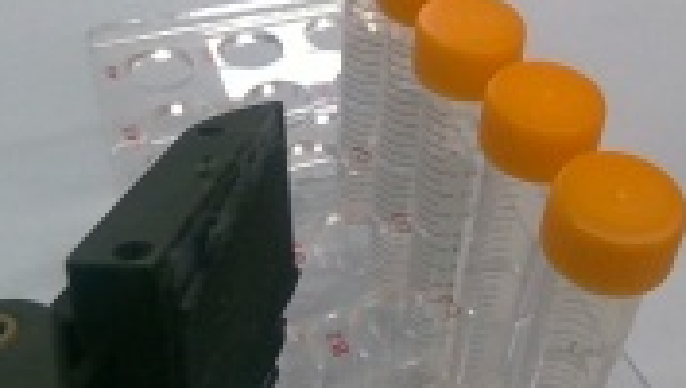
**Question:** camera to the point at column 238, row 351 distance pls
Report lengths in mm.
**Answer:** 85 millimetres

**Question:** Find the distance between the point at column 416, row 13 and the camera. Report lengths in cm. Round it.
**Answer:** 17 centimetres

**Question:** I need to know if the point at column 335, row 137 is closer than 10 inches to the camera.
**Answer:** yes

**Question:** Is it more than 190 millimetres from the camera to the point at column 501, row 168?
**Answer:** no

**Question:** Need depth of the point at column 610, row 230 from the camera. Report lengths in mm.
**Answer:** 118 millimetres

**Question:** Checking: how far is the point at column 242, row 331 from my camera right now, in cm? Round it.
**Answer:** 9 centimetres

